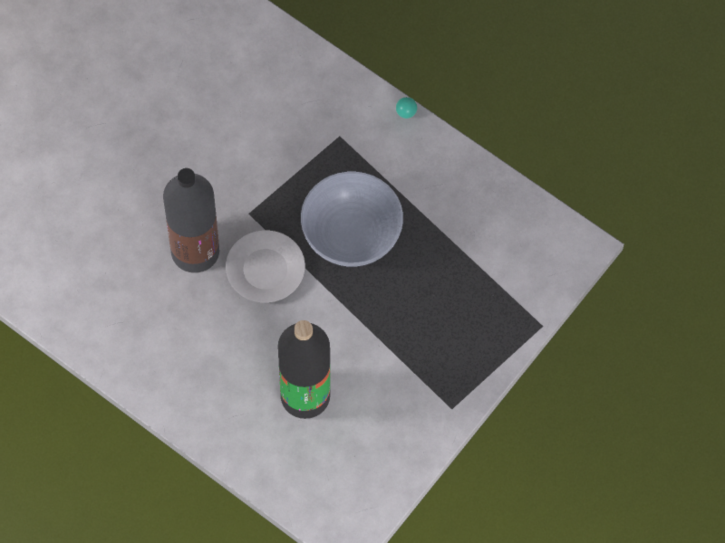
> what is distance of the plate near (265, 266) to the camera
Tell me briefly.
The depth at the plate near (265, 266) is 4.59 m.
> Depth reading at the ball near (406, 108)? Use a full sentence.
In camera coordinates, the ball near (406, 108) has a depth of 4.68 m.
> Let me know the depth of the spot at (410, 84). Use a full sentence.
The spot at (410, 84) lies at roughly 5.81 m from the camera.
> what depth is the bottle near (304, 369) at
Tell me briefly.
The bottle near (304, 369) is at a depth of 4.26 m.
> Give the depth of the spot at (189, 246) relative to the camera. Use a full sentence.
From where the picture was taken, the spot at (189, 246) is about 4.48 m away.
